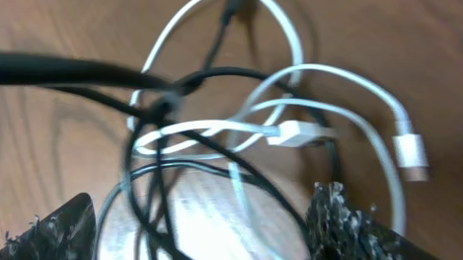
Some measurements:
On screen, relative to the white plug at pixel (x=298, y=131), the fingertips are lower.
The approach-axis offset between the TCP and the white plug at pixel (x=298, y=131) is 0.08 metres.
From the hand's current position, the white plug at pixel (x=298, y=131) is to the right.
